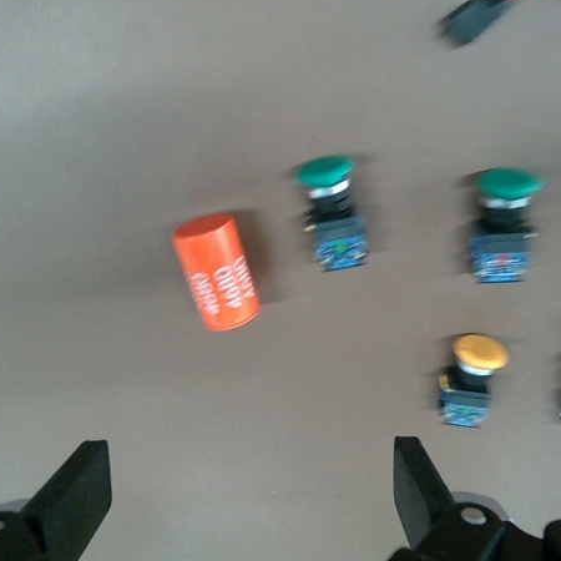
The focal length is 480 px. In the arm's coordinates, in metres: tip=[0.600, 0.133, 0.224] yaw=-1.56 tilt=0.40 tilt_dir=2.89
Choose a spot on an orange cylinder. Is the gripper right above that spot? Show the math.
Orange cylinder: pixel (208, 246)
Where the gripper would land: (304, 210)
Error right in the image ≈ -0.066 m
Error up in the image ≈ -0.015 m
Image right, in the arm's axes = (cos(yaw), sin(yaw)) = (cos(-1.56), sin(-1.56)) = (0.011, -1.000)
Image up, in the arm's axes = (-sin(yaw), cos(yaw)) = (1.000, 0.011)
Move = error right × image right + error up × image up = -0.066 × (0.011, -1.000) + (-0.015) × (1.000, 0.011) = (-0.016, 0.066) m
Target = tip + move = (0.600, 0.133) + (-0.016, 0.066) = (0.584, 0.199) m
Distance to move = √((-0.016)² + 0.066²) = 0.068 m
Lined up (within 0.02 m)? 0.068 ≥ 0.02, so no
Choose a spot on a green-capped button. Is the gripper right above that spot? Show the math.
Green-capped button: pixel (322, 173)
Where the gripper would land: (304, 210)
Error right in the image ≈ 0.013 m
Error up in the image ≈ 0.036 m
Image right, in the arm's axes = (cos(yaw), sin(yaw)) = (cos(-1.56), sin(-1.56)) = (0.011, -1.000)
Image up, in the arm's axes = (-sin(yaw), cos(yaw)) = (1.000, 0.011)
Move = error right × image right + error up × image up = 0.013 × (0.011, -1.000) + 0.036 × (1.000, 0.011) = (0.036, -0.013) m
Target = tip + move = (0.600, 0.133) + (0.036, -0.013) = (0.636, 0.120) m
Distance to move = √(0.036² + (-0.013)²) = 0.038 m
Lined up (within 0.02 m)? 0.038 ≥ 0.02, so no
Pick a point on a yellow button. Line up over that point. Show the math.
Yellow button: pixel (479, 352)
Where the gripper would land: (304, 210)
Error right in the image ≈ 0.143 m
Error up in the image ≈ -0.111 m
Image right, in the arm's axes = (cos(yaw), sin(yaw)) = (cos(-1.56), sin(-1.56)) = (0.011, -1.000)
Image up, in the arm's axes = (-sin(yaw), cos(yaw)) = (1.000, 0.011)
Move = error right × image right + error up × image up = 0.143 × (0.011, -1.000) + (-0.111) × (1.000, 0.011) = (-0.109, -0.144) m
Target = tip + move = (0.600, 0.133) + (-0.109, -0.144) = (0.491, -0.011) m
Distance to move = √((-0.109)² + (-0.144)²) = 0.181 m
Already lined up (within 0.02 m)? 0.181 ≥ 0.02, so no
